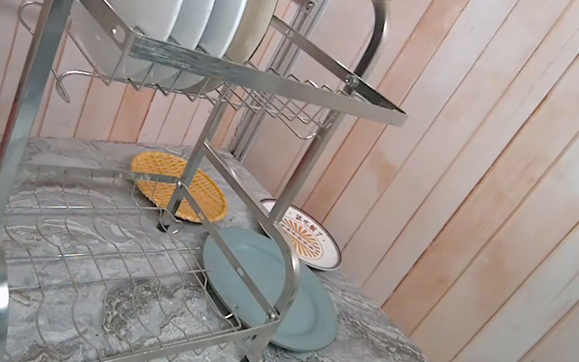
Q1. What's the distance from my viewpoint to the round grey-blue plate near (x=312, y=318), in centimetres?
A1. 70.5 centimetres

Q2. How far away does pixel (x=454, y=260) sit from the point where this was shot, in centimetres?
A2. 88.2 centimetres

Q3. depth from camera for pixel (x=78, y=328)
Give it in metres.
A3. 0.470 metres

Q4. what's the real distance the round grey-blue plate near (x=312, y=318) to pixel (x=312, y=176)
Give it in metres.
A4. 0.377 metres

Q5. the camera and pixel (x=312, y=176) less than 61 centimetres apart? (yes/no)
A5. No

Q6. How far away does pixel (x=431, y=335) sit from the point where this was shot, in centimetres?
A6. 90.1 centimetres

